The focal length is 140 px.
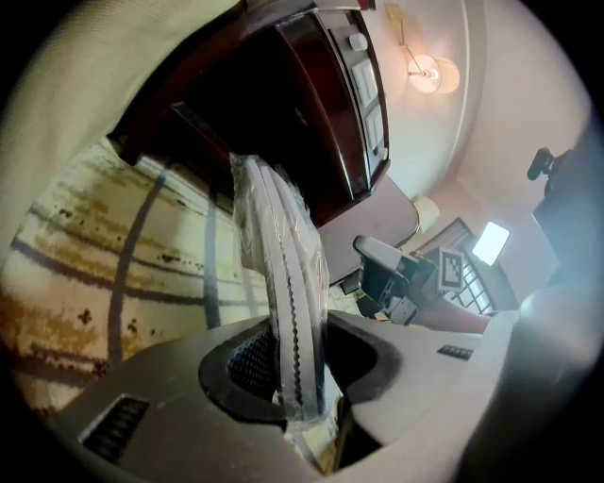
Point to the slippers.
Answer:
(278, 274)

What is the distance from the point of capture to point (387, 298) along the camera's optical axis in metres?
0.21

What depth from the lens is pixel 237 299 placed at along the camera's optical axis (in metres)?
0.23

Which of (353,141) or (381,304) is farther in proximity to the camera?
(353,141)

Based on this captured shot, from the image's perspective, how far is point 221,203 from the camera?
0.34m

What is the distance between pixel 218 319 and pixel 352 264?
0.63 metres

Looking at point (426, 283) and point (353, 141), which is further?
point (353, 141)

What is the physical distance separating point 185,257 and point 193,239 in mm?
42

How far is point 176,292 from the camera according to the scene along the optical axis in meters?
0.14

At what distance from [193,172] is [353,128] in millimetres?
381

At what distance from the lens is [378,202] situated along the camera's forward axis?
2.419 ft

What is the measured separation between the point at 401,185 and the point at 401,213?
3.552 feet

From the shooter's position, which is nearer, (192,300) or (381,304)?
(192,300)

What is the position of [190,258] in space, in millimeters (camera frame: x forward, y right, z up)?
(190, -167, -32)

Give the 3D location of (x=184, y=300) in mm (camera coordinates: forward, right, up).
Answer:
(149, -148, -81)

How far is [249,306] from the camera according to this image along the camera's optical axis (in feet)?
0.81

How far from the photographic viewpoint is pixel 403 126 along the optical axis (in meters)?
0.77

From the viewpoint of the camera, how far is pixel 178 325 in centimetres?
12.4
